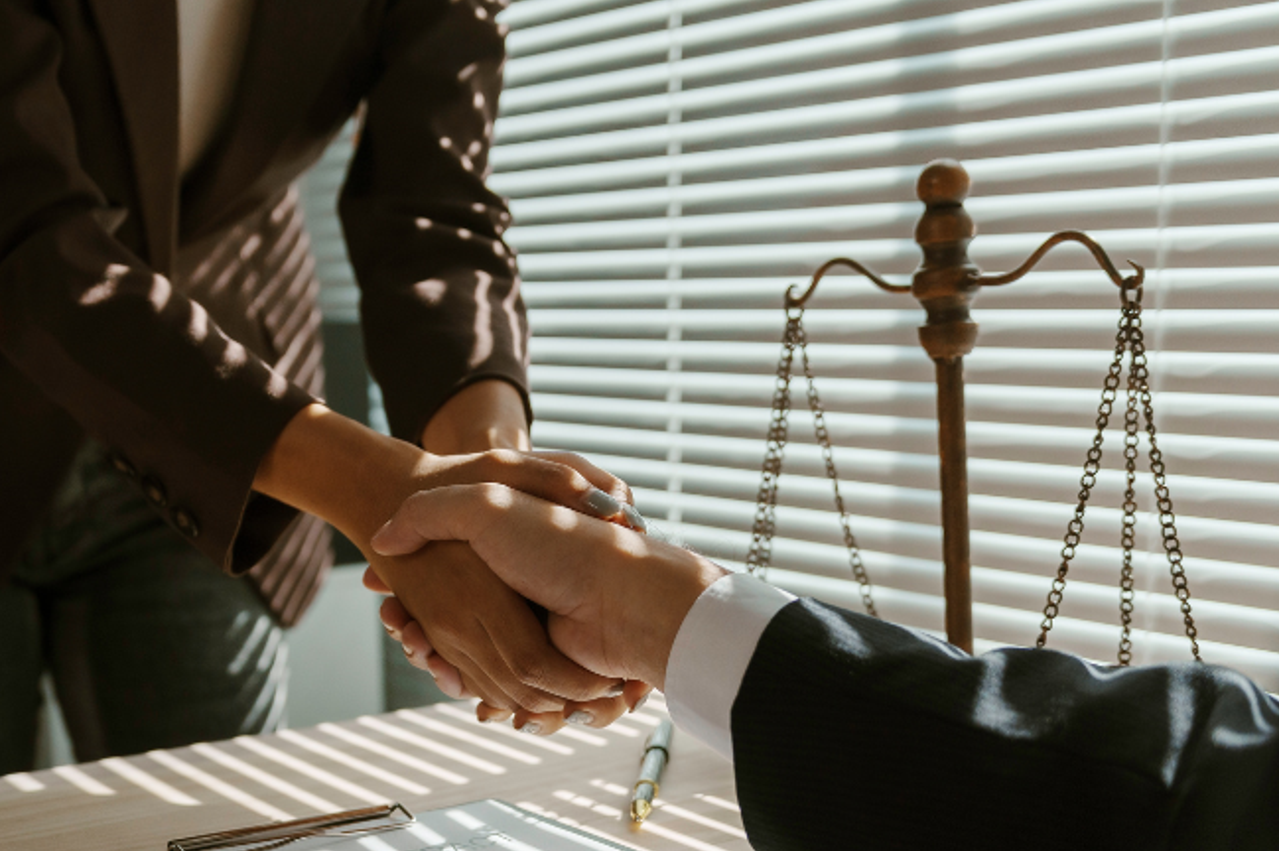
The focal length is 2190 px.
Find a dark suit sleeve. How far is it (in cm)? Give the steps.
Location: (994, 777)
Opposite edges: (734, 735), (1234, 818)
Span in pixels = √((1234 - 734)² + (818 - 735)²) = 507 px
Physical span ≈ 17.8 cm
Depth = focal length · physical span / span in pixels = 2190 · 17.8 / 507 = 76.9 cm
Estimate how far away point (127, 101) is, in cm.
124.9
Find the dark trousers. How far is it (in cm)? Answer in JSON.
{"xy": [73, 633], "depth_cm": 140.2}
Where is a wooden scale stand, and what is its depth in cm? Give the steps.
Location: (946, 351)
Opposite edges: (852, 261), (1195, 658)
Span in pixels = √((1195 - 852)² + (658 - 261)²) = 525 px
Physical span ≈ 25.3 cm
Depth = focal length · physical span / span in pixels = 2190 · 25.3 / 525 = 105.5 cm
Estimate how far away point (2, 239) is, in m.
1.131
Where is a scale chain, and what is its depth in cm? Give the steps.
Location: (1132, 452)
Opposite edges: (1122, 666), (1132, 280)
Span in pixels = √((1132 - 1122)² + (666 - 280)²) = 386 px
Physical span ≈ 18.3 cm
Depth = focal length · physical span / span in pixels = 2190 · 18.3 / 386 = 103.8 cm
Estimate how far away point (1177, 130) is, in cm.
130.7
